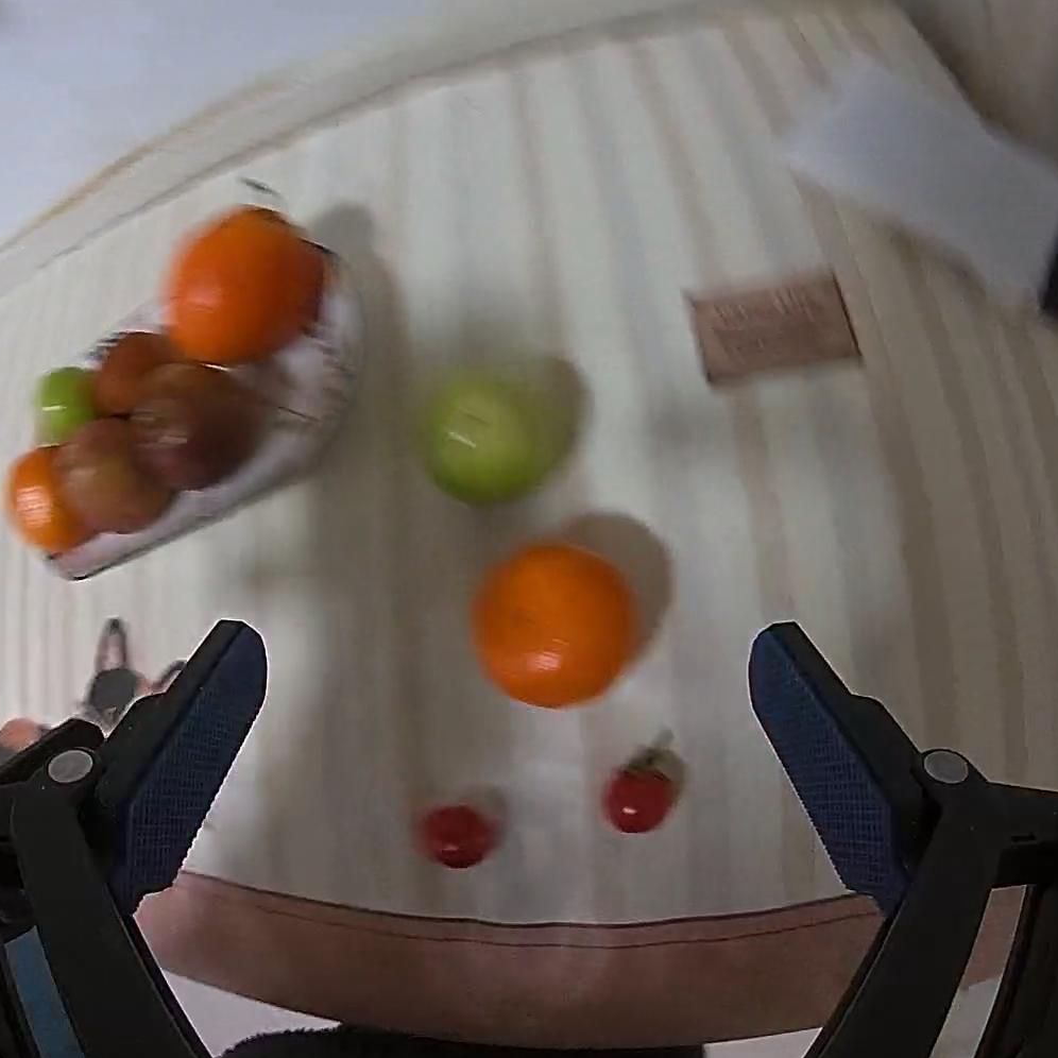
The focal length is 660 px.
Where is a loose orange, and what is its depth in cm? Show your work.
Position in the image: (556, 623)
Edge pixels: (483, 669), (629, 582)
Size in pixels = √((629 − 483)² + (669 − 582)²) = 170 px
True size ≈ 6.3 cm
Depth = focal length × true size / size in pixels = 660 × 6.3 / 170 = 24.5 cm
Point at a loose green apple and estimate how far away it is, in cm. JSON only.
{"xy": [484, 437], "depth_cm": 24.6}
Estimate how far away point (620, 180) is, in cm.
32.1
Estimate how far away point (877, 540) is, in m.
0.237
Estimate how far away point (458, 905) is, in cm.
24.2
